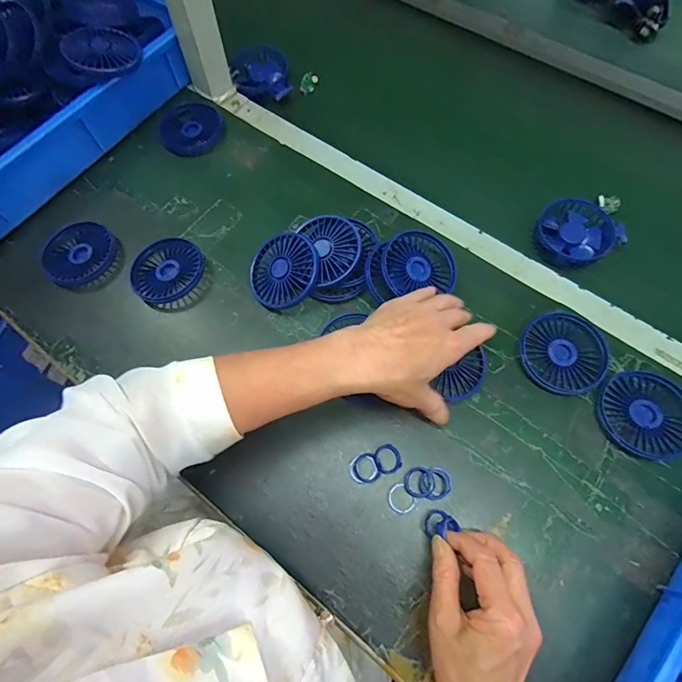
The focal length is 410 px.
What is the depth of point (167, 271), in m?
0.48
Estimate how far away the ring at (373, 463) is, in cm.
40.1
